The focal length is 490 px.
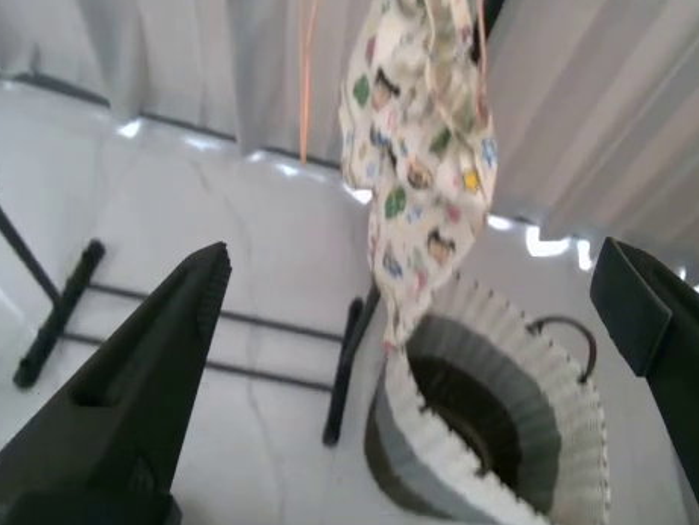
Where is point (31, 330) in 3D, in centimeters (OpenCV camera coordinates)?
(-76.3, 16.2, 121.4)

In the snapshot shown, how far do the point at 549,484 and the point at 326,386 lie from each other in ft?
1.85

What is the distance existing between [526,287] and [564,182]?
1.127 feet

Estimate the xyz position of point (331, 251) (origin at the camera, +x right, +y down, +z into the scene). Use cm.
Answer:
(-5.2, -3.4, 148.1)

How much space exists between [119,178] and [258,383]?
0.76 meters

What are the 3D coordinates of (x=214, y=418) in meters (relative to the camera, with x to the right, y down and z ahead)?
(-0.316, 0.366, 1.172)

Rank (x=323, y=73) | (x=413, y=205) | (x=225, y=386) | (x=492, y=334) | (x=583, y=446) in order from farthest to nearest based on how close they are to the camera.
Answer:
(x=323, y=73), (x=225, y=386), (x=492, y=334), (x=583, y=446), (x=413, y=205)

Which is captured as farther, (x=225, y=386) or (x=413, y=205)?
(x=225, y=386)

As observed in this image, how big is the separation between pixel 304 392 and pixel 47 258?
29.73 inches

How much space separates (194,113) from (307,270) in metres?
0.64

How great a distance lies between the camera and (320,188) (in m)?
1.60

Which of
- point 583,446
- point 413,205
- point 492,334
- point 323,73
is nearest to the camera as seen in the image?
point 413,205

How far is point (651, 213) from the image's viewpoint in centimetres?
150.5

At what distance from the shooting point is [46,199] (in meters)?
1.42

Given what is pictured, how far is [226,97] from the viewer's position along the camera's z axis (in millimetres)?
1543

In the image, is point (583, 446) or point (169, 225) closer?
point (583, 446)

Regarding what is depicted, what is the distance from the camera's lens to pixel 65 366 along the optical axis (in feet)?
3.87

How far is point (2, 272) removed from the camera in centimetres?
128.2

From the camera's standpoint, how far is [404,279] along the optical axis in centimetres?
68.5

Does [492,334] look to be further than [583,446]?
Yes

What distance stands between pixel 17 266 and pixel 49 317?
203mm

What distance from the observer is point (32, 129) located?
1534 millimetres

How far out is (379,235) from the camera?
2.381ft
